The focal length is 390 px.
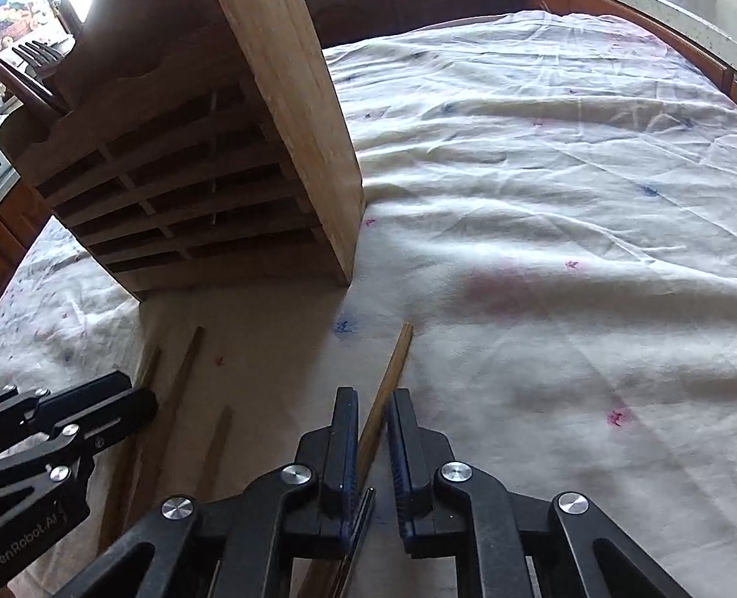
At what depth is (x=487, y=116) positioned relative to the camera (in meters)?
0.214

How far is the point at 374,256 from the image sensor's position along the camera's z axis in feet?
0.555

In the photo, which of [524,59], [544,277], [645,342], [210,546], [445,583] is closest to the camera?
[210,546]

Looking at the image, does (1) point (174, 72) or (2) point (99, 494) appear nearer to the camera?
(1) point (174, 72)

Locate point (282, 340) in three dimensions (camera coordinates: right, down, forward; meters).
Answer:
(-0.035, 0.017, 0.155)

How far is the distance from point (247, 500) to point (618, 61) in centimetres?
38.7

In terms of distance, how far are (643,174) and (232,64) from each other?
192mm

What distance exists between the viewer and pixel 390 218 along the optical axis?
18.1cm

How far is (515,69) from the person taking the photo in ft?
0.821

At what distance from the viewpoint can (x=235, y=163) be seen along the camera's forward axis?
11.8cm

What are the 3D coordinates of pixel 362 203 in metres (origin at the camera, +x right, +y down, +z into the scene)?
(-0.003, -0.048, 0.188)

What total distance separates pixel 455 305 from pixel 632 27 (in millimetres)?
440

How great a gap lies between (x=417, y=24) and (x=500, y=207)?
106.2 cm

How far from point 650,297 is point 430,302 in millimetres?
88

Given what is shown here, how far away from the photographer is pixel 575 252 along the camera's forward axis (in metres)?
0.140

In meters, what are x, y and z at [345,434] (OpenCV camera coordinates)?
(-0.006, 0.035, 0.095)

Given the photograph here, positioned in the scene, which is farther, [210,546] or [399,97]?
[399,97]

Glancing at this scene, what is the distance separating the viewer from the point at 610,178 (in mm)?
159

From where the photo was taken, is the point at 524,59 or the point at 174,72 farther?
the point at 524,59

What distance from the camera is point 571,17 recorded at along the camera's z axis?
0.313 metres

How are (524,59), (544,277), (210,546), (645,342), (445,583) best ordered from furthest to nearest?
(524,59) → (544,277) → (645,342) → (445,583) → (210,546)

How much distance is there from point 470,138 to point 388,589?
8.56 inches

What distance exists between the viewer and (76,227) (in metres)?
0.154
